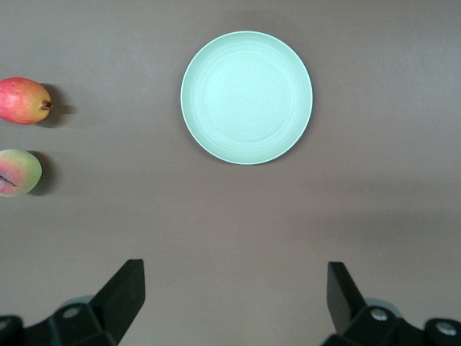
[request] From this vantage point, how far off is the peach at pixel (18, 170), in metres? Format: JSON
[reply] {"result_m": 0.518}
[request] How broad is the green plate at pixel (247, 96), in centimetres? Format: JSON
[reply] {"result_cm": 22.8}
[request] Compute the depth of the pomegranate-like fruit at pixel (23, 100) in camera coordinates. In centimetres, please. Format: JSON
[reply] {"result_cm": 49.8}
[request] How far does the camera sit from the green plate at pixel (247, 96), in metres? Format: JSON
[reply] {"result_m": 0.552}
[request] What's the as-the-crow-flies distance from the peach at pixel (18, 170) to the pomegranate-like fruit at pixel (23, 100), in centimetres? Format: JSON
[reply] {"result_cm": 11.9}
